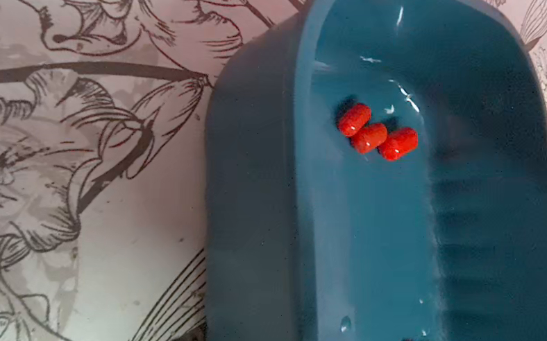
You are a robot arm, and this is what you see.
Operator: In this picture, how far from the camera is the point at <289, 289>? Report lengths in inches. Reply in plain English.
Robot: Around 4.4 inches.
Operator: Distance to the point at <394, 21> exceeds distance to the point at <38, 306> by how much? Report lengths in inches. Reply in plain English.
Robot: The point at <394, 21> sits 1.7 inches further back.
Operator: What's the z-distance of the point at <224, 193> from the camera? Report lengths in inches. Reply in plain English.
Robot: Approximately 5.8 inches.
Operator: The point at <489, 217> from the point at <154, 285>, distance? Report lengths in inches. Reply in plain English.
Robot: Around 6.1 inches, point to point.
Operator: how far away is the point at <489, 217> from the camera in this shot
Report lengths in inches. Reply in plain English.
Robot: That's 8.7 inches.
